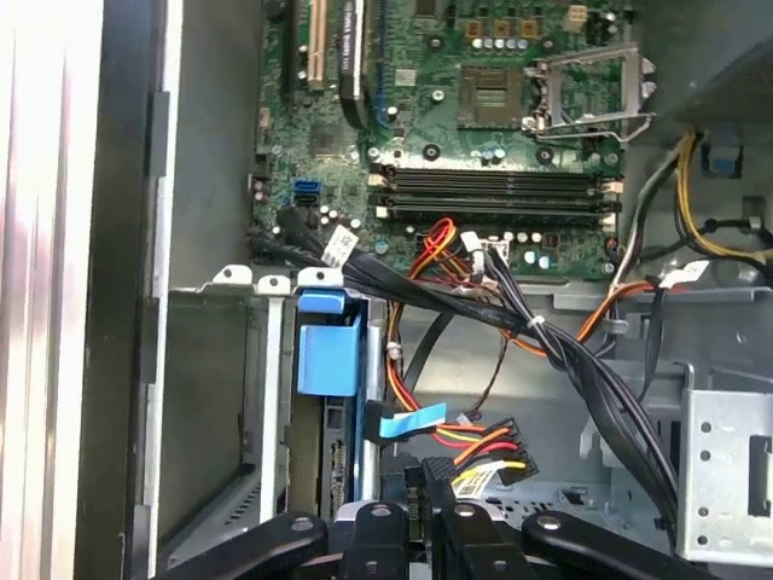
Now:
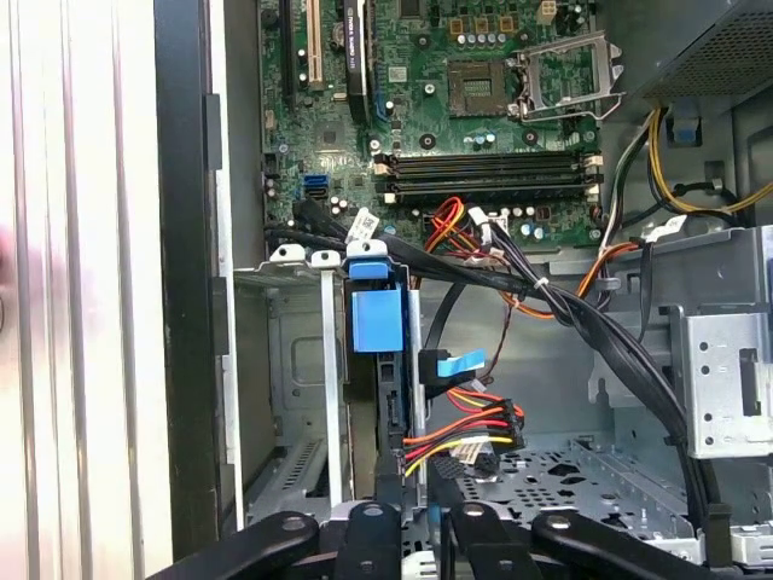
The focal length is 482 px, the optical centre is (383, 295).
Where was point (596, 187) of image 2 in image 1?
[612, 217]
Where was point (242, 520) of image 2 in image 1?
[154, 566]
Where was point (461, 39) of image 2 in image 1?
[478, 43]
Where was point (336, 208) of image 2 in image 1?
[325, 218]
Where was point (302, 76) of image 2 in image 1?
[301, 74]
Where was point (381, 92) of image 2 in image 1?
[384, 96]
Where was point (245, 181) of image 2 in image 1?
[228, 183]
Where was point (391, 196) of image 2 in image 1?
[384, 210]
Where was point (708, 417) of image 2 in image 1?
[703, 512]
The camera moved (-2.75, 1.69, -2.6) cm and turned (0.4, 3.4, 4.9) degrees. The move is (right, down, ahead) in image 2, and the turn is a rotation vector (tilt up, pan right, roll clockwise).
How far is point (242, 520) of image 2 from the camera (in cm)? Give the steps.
Same point in image 1: (154, 566)
Lens distortion: small
With the camera's turn undone = (154, 566) rotated by (-0.4, -3.4, -4.9) degrees = (142, 599)
Parallax in x = 142 - 242 = -100 px
Pixels from centre = 142 - 383 = -241 px
Depth = (focal length × move right - pixels from centre × move ahead) / parallax = (482 × (-2.75) - (-241) × (-2.6)) / (-100) = (-1325.5 - 626.6) / (-100) = -1952.1 / (-100) = 19.5 cm
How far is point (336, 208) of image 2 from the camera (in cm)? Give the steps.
Same point in image 1: (325, 218)
Lens distortion: small
With the camera's turn undone = (325, 218) rotated by (-0.4, -3.4, -4.9) degrees = (290, 227)
Parallax in x = 290 - 336 = -46 px
Pixels from centre = 290 - 383 = -93 px
Depth = (focal length × move right - pixels from centre × move ahead) / parallax = (482 × (-2.75) - (-93) × (-2.6)) / (-46) = (-1325.5 - 241.8) / (-46) = -1567.3 / (-46) = 34.1 cm
